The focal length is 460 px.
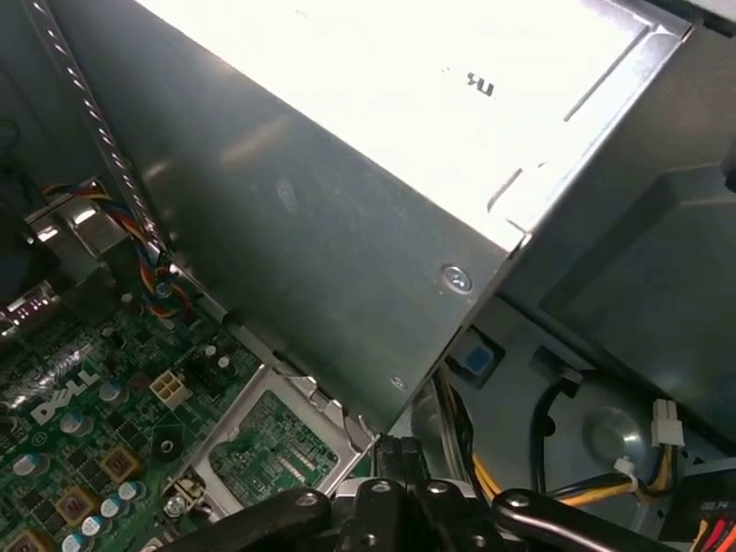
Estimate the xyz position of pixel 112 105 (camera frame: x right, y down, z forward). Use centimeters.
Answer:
(-7.8, -5.4, 13.7)

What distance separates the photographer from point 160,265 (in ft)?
0.689

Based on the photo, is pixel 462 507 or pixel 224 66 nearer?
pixel 224 66

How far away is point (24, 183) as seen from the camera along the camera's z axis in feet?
0.405

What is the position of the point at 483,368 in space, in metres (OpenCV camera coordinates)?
(0.055, 0.041, 0.216)

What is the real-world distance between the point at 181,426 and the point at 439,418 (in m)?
0.104

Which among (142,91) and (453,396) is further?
(453,396)

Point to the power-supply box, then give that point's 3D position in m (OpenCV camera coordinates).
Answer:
(345,173), at (-0.004, -0.019, 0.079)

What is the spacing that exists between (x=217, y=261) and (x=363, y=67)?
11.3 cm

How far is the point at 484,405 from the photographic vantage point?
0.684 feet

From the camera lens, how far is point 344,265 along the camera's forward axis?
0.104 m

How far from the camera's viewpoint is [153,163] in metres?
0.149

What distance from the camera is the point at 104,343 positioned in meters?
0.194

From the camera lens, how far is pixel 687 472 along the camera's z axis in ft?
0.626

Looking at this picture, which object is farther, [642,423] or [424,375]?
[642,423]

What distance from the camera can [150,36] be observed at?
3.65 inches

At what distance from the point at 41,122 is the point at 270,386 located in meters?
0.128
